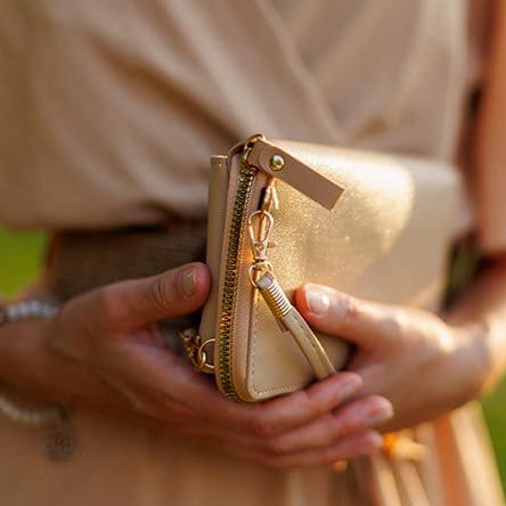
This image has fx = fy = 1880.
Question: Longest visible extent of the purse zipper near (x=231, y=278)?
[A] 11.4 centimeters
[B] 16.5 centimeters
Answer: [A] 11.4 centimeters

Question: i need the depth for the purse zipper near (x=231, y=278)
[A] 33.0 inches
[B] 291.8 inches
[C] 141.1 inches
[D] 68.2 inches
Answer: [A] 33.0 inches

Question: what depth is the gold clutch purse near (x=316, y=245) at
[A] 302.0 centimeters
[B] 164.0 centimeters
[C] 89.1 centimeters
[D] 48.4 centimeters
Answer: [C] 89.1 centimeters

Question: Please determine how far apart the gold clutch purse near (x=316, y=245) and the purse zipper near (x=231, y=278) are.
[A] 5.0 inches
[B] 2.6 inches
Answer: [B] 2.6 inches

